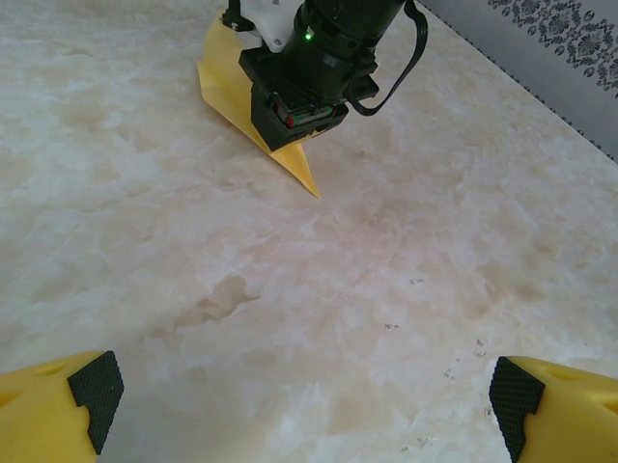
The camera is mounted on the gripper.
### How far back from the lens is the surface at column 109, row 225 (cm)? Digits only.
28.8

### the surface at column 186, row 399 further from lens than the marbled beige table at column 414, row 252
nope

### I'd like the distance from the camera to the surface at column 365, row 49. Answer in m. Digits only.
0.251

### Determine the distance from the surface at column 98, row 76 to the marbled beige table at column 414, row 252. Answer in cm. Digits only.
35.3

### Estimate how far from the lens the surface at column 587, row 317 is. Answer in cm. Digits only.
35.7

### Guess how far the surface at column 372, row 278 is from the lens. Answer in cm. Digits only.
32.1

